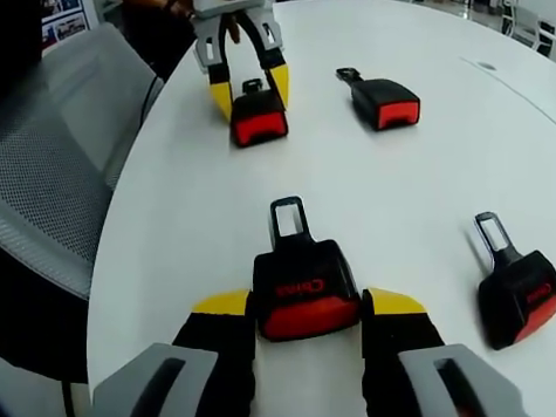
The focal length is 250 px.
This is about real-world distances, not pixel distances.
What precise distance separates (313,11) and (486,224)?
1093 millimetres

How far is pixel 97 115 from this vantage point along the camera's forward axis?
0.311 m

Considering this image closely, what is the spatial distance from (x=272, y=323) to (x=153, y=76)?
533mm

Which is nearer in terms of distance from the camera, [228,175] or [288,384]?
[288,384]

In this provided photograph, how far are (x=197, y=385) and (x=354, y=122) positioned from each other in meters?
0.242

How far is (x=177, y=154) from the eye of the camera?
25.2 centimetres

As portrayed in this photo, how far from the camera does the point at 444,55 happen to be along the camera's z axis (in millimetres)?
332

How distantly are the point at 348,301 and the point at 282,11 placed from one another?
1290mm

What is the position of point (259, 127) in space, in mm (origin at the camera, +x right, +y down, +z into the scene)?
(-18, -73, 215)

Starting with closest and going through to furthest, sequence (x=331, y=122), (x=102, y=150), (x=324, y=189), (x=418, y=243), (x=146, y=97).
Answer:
1. (x=418, y=243)
2. (x=324, y=189)
3. (x=331, y=122)
4. (x=102, y=150)
5. (x=146, y=97)

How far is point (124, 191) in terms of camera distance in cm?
23.3

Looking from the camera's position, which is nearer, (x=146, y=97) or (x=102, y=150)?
(x=102, y=150)

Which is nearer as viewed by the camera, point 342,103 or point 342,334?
point 342,334

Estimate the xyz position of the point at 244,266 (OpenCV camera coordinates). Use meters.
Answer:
(-0.022, 0.037, 0.155)

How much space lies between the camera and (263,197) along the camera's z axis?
0.619 feet

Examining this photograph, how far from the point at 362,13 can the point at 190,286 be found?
0.994 metres

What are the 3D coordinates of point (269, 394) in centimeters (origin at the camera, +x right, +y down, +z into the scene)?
(-0.7, 9.8, 10.4)

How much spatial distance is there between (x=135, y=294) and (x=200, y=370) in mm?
129

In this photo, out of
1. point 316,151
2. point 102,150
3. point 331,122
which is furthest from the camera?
point 102,150

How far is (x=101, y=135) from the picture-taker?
320 millimetres

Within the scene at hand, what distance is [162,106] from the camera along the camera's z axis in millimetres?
363

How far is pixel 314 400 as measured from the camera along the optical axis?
0.320 ft

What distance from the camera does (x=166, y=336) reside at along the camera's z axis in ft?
0.433
